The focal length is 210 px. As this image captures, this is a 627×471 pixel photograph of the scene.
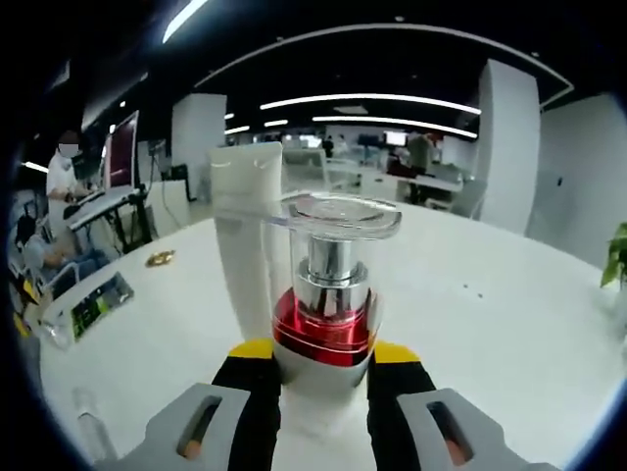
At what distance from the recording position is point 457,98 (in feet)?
9.194

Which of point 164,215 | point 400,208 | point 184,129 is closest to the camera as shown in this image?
point 400,208

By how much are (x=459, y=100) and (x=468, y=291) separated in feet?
15.369

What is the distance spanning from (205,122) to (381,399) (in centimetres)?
505.6

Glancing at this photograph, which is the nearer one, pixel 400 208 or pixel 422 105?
pixel 400 208

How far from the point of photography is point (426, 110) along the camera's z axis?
3465 mm

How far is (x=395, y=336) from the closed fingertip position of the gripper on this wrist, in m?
0.121

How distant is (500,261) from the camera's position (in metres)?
0.384

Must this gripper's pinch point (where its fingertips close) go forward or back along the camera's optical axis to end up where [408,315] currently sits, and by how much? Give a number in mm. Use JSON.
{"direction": "forward", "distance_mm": 117}

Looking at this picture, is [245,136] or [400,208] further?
[245,136]

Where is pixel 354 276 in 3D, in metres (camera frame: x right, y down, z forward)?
(0.010, 0.011, 0.072)

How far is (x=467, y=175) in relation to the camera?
2.847m

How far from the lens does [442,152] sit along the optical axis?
12.425 feet

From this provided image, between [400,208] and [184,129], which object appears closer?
[400,208]

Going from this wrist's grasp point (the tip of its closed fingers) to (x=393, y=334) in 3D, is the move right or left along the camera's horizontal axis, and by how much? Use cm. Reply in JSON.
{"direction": "right", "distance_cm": 6.6}

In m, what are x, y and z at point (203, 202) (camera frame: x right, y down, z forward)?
(-2.558, -0.890, 3.697)

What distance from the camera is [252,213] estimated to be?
0.103m

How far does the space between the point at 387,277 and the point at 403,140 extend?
15.107ft

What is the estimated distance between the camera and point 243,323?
0.146m

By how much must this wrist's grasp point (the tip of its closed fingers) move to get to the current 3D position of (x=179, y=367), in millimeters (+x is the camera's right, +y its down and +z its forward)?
(-163, 71, 19)

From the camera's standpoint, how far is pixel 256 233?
4.18 inches

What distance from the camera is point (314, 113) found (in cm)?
407.3

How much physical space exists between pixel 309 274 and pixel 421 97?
15.865 feet

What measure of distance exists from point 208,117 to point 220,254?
16.414ft

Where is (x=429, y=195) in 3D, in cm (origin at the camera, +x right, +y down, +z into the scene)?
(128.4, -62.0, 231.1)

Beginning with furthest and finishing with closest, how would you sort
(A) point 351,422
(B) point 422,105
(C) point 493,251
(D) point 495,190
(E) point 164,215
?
(B) point 422,105 → (D) point 495,190 → (E) point 164,215 → (C) point 493,251 → (A) point 351,422

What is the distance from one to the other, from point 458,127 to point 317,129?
326.6cm
